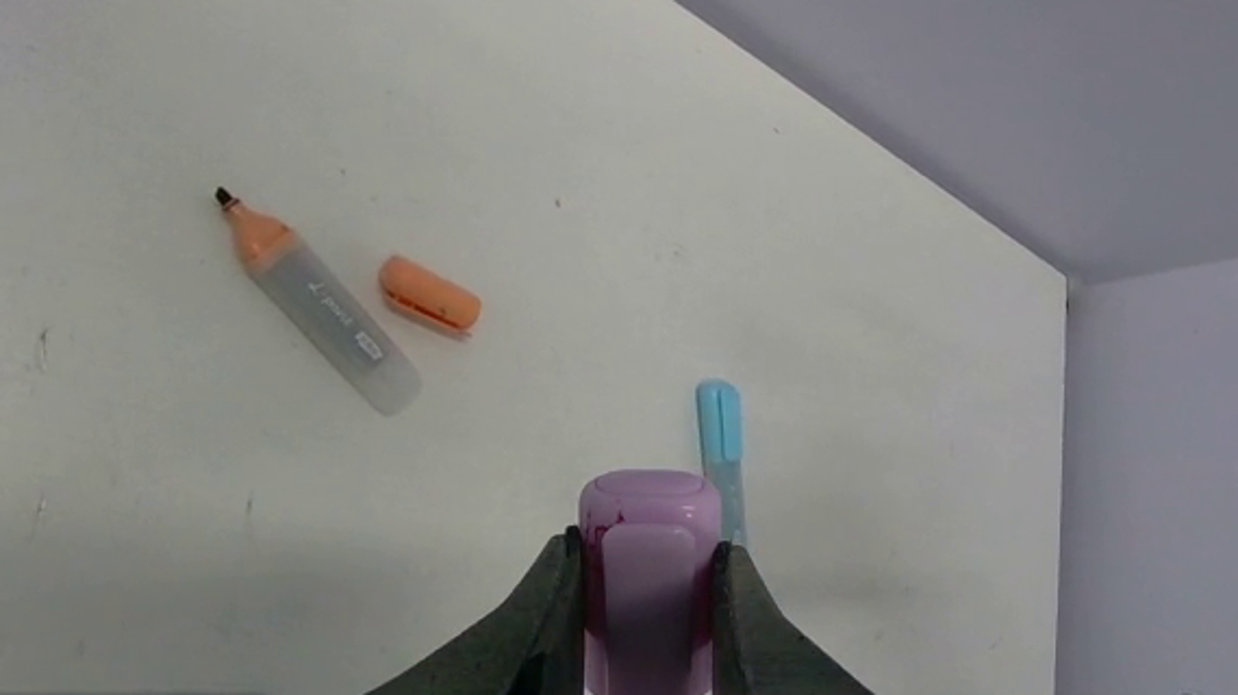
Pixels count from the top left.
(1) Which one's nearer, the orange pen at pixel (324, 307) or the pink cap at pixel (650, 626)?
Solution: the pink cap
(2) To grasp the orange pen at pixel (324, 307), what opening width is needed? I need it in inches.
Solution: 1.0 inches
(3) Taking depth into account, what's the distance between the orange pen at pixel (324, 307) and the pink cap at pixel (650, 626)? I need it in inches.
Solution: 9.9 inches
